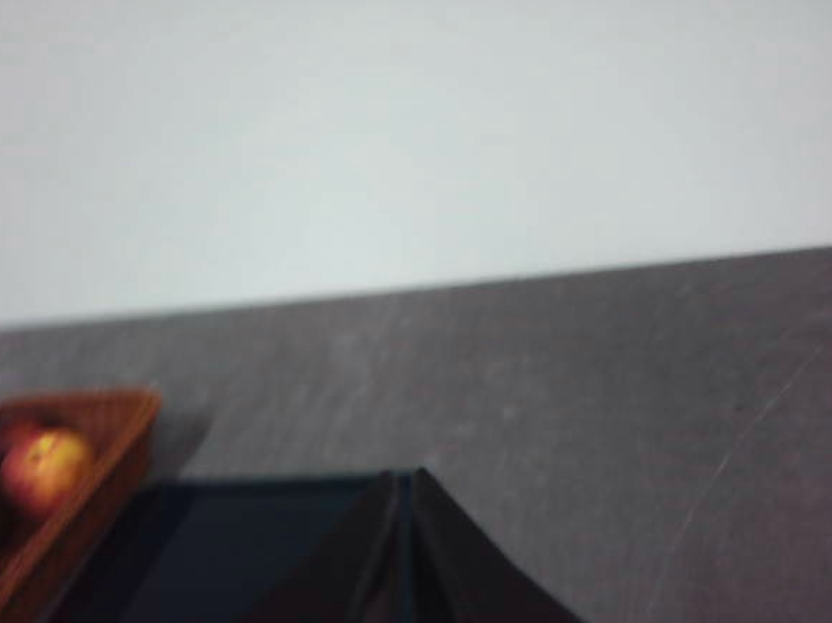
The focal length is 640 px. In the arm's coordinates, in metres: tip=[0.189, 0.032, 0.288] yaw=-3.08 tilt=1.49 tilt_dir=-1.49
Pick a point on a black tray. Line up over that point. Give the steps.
Black tray: pixel (217, 560)
Going straight down, the gripper lands: below the picture
Error right in the picture ≈ -0.197 m
Error up in the picture ≈ 0.262 m
Picture right, in the arm's axes = (cos(yaw), sin(yaw)) = (cos(-3.08), sin(-3.08)) = (-0.998, -0.062)
Picture up, in the arm's axes = (-sin(yaw), cos(yaw)) = (0.062, -0.998)
Move = error right · picture right + error up · picture up = -0.197 · (-0.998, -0.062) + 0.262 · (0.062, -0.998) = (0.213, -0.249) m
Goal = tip + move = (0.189, 0.032) + (0.213, -0.249) = (0.402, -0.217) m
Length of the move = √(0.213² + (-0.249)²) = 0.328 m
Lined up before moving (within 0.02 m)? 0.328 ≥ 0.02, so no
